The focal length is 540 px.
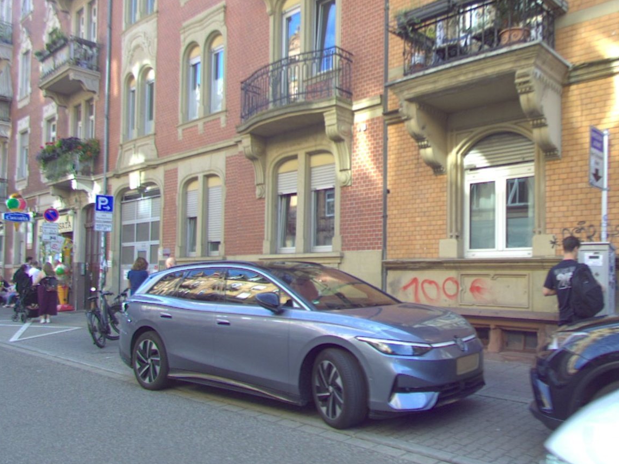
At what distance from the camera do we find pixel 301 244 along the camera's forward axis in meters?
11.3

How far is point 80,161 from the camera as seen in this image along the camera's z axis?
67.1 feet

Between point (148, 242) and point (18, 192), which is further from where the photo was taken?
point (18, 192)

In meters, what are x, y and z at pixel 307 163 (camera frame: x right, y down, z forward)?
(-0.02, -1.39, 11.46)

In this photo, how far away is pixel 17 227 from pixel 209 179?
494 inches

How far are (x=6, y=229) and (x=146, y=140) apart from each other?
43.9 ft

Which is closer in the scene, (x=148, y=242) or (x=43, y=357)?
(x=43, y=357)

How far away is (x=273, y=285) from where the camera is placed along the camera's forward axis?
566 centimetres

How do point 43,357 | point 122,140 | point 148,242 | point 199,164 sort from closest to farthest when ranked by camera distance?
point 43,357 < point 199,164 < point 148,242 < point 122,140

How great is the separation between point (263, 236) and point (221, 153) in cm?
280

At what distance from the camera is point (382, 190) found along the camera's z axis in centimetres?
979

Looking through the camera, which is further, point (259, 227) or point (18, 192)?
point (18, 192)

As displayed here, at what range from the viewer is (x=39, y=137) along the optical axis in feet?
78.4

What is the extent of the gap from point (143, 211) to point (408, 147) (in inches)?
482

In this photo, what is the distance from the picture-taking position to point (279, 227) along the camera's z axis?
40.4 ft

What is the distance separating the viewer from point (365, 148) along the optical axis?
1019cm

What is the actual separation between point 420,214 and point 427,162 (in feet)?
3.03

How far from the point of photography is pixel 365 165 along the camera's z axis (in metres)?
10.2

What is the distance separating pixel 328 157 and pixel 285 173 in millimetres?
1377

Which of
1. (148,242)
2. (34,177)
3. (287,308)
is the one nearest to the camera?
(287,308)

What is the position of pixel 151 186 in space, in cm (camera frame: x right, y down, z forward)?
(-467, -130, 1695)

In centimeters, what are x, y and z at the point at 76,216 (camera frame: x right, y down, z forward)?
(-826, -52, 2048)

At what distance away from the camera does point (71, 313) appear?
19923mm
